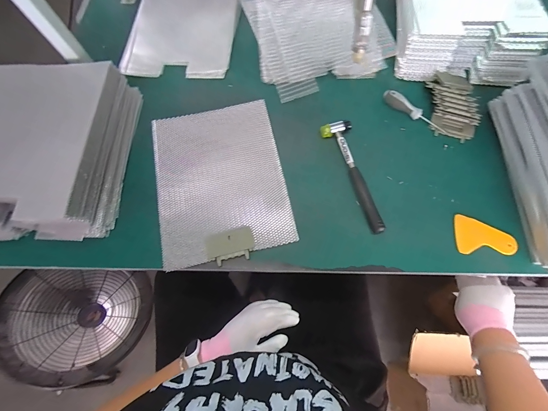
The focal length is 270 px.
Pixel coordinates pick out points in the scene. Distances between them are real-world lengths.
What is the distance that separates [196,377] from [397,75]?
26.57 inches

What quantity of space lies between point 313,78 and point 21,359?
1.164 meters

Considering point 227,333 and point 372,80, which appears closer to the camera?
point 227,333

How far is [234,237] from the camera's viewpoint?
19.61 inches

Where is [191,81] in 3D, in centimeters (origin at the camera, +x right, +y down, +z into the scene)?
(-19.4, -29.1, 63.4)

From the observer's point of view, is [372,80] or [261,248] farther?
[372,80]

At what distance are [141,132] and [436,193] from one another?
61.6cm

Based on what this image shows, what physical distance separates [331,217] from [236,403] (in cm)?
32.3

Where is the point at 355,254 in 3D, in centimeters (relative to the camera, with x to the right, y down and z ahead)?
(14.8, 8.9, 47.5)

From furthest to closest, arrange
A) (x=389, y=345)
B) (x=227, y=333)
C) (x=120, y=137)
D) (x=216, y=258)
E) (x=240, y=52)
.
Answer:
1. (x=389, y=345)
2. (x=240, y=52)
3. (x=120, y=137)
4. (x=216, y=258)
5. (x=227, y=333)

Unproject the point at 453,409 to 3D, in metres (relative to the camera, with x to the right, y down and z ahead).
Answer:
(0.528, 0.601, 0.754)

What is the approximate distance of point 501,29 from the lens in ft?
1.648

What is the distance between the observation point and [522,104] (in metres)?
0.457

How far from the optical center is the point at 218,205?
1.718 ft

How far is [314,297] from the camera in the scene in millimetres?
717

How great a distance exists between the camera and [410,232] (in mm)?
481

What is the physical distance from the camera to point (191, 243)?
495mm

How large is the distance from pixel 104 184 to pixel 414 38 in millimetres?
660

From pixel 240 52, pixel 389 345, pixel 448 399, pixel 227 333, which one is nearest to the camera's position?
pixel 227 333

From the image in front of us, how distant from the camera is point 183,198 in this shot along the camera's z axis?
1.726 ft

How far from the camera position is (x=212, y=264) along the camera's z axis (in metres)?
0.484

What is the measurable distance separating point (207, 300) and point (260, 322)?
18.45 inches

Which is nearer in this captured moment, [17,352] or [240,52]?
[240,52]
